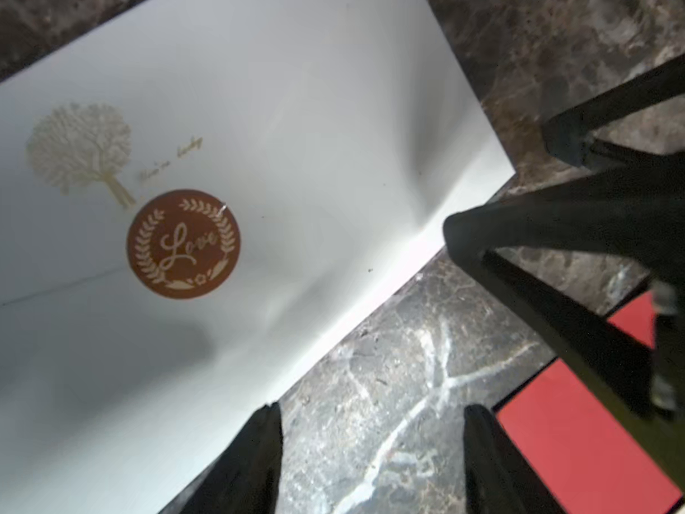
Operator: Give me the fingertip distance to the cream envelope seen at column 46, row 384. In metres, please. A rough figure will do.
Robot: 0.09 metres.
